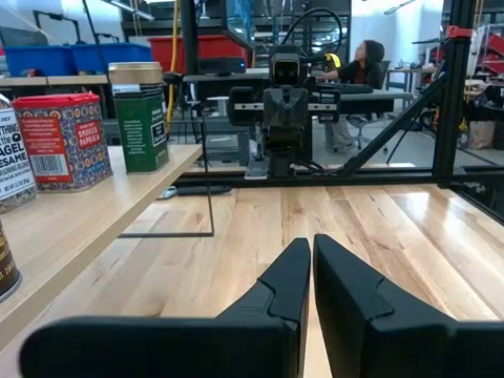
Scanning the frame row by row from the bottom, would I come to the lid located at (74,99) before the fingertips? no
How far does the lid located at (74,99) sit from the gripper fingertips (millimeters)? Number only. 286
